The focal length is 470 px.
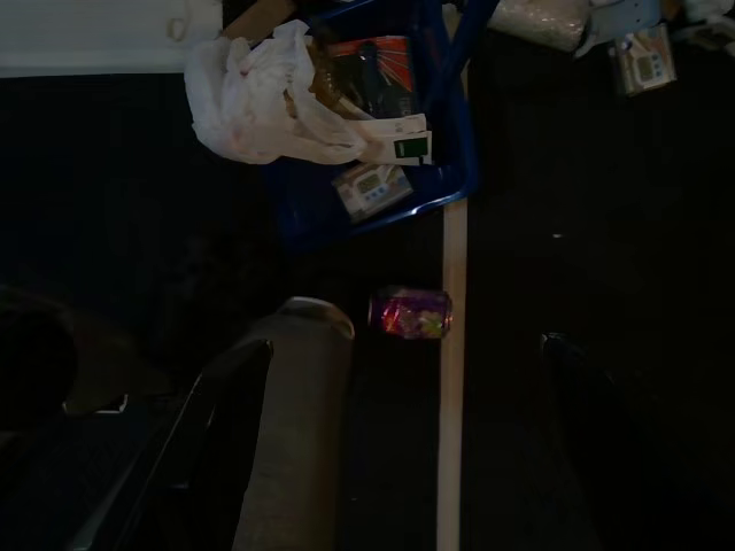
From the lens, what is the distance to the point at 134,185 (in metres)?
0.658

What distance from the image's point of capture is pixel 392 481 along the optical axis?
660mm

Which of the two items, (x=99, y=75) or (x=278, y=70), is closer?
(x=278, y=70)

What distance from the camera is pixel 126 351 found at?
0.443 metres

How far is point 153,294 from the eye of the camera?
663 mm

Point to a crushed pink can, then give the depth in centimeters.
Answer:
[411, 313], 58.3 centimeters

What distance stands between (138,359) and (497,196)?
478mm

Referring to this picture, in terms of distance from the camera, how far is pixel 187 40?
2.121ft

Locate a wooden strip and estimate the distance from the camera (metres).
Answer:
(453, 380), 0.641 metres

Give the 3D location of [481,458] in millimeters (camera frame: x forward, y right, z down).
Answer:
(650, 164, 277)

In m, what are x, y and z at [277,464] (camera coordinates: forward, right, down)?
(0.146, -0.029, 0.064)

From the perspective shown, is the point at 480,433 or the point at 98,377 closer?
the point at 98,377

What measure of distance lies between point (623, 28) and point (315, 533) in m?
0.670

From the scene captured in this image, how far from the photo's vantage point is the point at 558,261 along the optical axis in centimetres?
61.9

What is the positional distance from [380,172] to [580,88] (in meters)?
0.287

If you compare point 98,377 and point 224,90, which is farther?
point 224,90

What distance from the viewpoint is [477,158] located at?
0.503 metres

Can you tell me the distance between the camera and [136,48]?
64.5 cm

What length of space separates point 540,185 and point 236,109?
0.400m

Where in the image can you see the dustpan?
(448, 183)
